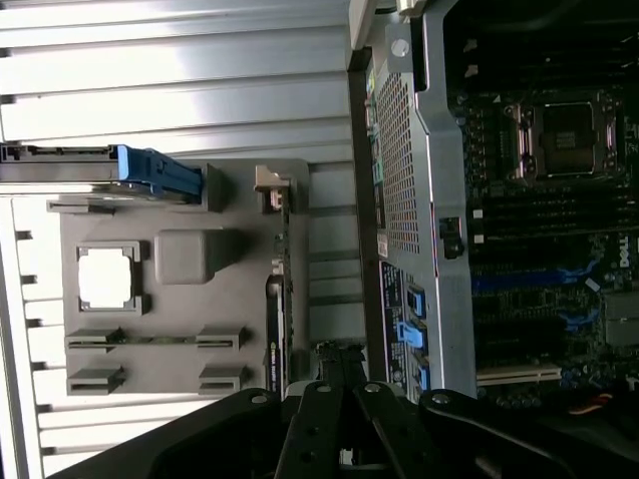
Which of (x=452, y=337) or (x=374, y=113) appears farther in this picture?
(x=374, y=113)

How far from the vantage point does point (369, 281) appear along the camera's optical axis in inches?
13.37

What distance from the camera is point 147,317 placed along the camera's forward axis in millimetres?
348

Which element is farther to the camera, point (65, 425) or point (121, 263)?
point (65, 425)

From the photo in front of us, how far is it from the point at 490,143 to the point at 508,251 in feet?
0.30

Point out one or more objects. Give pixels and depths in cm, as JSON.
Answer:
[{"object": "gpu", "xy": [276, 324], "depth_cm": 27.6}, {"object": "holder", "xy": [184, 301], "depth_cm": 34.8}]

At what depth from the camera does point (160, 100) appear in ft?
1.14

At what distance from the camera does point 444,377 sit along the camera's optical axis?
18.9cm

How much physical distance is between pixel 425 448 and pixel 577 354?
1.126 feet

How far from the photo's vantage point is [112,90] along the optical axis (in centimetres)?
34.7

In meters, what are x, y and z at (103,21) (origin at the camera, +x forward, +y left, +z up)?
(0.344, 0.189, 0.192)

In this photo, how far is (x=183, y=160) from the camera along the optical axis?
34.1 centimetres

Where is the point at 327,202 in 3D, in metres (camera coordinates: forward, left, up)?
(0.352, -0.007, 0.032)

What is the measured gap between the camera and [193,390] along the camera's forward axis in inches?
13.73

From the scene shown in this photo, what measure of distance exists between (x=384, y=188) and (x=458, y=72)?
125 mm

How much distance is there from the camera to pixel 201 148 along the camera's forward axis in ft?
1.15

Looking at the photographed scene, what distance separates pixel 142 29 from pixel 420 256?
0.31 metres

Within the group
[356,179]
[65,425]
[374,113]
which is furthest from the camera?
[65,425]
